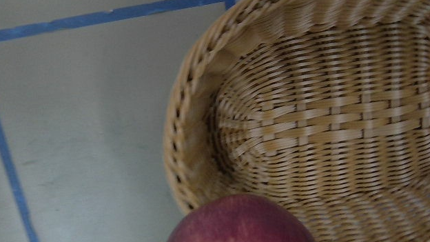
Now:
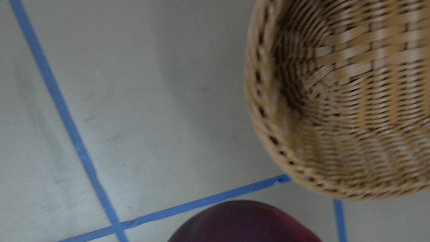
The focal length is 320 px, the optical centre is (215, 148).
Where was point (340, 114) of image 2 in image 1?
[268, 183]
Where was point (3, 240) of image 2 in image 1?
out of view
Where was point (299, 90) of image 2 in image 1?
[229, 157]
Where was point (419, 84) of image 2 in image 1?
[344, 162]
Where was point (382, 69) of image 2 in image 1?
[308, 146]
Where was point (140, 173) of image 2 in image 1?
[72, 219]
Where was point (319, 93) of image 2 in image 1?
[248, 162]
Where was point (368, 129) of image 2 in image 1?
[296, 200]
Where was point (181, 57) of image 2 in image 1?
[121, 116]
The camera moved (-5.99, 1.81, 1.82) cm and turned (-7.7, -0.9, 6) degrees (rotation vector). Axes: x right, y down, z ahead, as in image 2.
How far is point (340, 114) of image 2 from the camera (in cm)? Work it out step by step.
In image 1: (268, 183)
Lens distortion: small
Without the rotation = (268, 183) rotated by (7.7, 0.9, -6) degrees = (274, 134)
Disparity in x = 274 - 340 = -66 px
Pixels from centre = 274 - 215 = 59 px
Depth = (focal length * move right - pixels from centre * move ahead) / disparity = (320 * (-5.99) - 59 * 1.82) / (-66) = (-1916.8 - 107.38) / (-66) = -2024.18 / (-66) = 30.7 cm
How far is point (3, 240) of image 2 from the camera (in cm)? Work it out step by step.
In image 1: out of view, so can't triangulate
Depth by eye: about 33.0 cm
